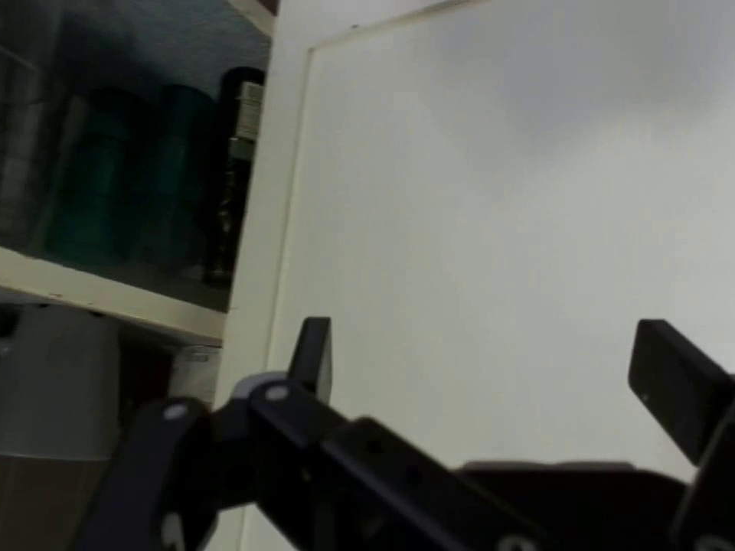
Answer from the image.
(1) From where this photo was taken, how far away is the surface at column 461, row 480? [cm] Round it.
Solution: approximately 8 cm
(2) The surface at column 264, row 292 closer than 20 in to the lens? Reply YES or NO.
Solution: YES
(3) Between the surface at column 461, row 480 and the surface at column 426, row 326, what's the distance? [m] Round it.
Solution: approximately 0.23 m
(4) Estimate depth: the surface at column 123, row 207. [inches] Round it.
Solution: approximately 23 in
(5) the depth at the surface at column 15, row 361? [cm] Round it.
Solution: approximately 35 cm
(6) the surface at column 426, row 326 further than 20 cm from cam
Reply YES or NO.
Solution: YES
